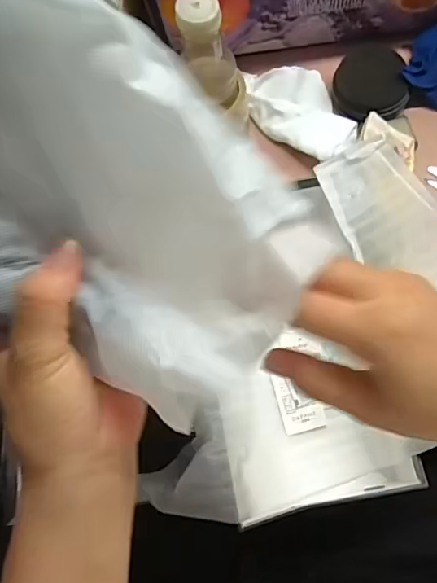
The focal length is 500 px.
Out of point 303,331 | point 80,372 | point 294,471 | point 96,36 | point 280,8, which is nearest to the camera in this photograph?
point 96,36

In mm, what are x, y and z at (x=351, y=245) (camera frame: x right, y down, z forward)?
(121, -42, 437)

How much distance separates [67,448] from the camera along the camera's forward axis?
240 mm

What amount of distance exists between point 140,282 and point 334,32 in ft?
1.69

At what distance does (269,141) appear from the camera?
59.7 centimetres

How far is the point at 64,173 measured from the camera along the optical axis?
0.23 metres

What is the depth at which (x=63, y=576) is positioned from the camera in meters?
0.25

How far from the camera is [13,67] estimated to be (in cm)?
19.6

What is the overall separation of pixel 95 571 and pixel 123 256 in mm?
153

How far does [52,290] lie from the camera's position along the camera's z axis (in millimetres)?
230

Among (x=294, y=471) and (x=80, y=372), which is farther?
(x=294, y=471)

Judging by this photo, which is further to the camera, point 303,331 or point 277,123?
point 277,123

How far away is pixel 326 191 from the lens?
0.46 meters

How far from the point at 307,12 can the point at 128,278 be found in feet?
1.58

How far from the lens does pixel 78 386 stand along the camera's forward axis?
241 mm

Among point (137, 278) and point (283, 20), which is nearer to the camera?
point (137, 278)

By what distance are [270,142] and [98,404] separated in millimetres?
437

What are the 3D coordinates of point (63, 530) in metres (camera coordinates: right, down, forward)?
(-0.069, 0.108, 0.244)

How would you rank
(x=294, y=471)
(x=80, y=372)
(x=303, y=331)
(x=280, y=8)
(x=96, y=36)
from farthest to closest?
(x=280, y=8), (x=294, y=471), (x=80, y=372), (x=303, y=331), (x=96, y=36)

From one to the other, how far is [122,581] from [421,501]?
0.31 m

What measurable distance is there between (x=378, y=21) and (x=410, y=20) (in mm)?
41

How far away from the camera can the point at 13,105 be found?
0.21m

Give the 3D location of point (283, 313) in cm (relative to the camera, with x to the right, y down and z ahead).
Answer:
(2.9, 0.9, 21.9)
